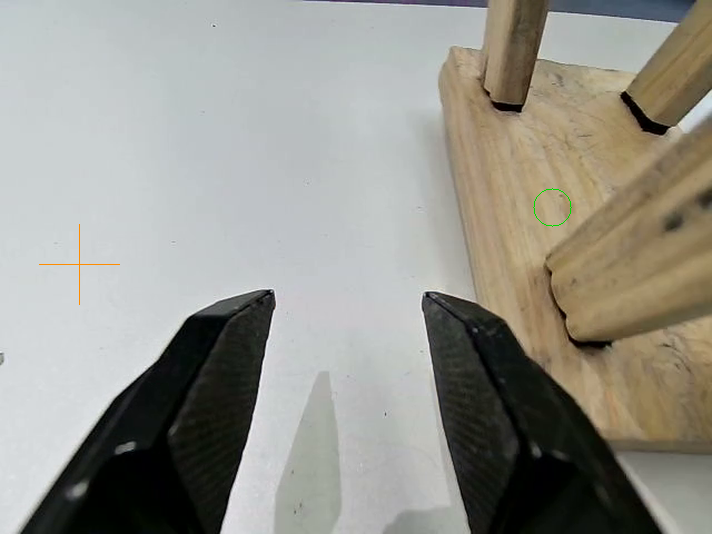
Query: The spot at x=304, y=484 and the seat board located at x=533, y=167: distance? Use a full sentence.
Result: The direct distance between the spot at x=304, y=484 and the seat board located at x=533, y=167 works out to 16.2 centimeters.
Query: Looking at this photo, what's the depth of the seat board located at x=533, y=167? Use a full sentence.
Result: From the viewpoint of this photo, the seat board located at x=533, y=167 is 15.8 centimeters away.
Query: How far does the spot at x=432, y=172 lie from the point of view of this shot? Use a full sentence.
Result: Along the camera's viewing axis, the spot at x=432, y=172 is 20.0 centimeters out.
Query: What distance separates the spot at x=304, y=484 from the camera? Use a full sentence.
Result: In camera coordinates, the spot at x=304, y=484 has a depth of 10.6 centimeters.
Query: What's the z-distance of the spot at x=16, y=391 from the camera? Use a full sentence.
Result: The camera sees the spot at x=16, y=391 at a depth of 11.3 centimeters.
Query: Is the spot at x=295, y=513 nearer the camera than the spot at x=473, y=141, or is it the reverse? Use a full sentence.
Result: Of the spot at x=295, y=513 and the spot at x=473, y=141, the shallower in depth is the spot at x=295, y=513.
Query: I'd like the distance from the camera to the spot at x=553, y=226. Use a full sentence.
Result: From the viewpoint of this photo, the spot at x=553, y=226 is 13.9 centimeters away.
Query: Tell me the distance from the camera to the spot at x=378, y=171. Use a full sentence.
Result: The distance from the camera to the spot at x=378, y=171 is 19.5 centimeters.
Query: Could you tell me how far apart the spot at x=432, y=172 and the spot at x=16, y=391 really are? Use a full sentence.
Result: The Euclidean distance from the spot at x=432, y=172 to the spot at x=16, y=391 measures 21.0 centimeters.
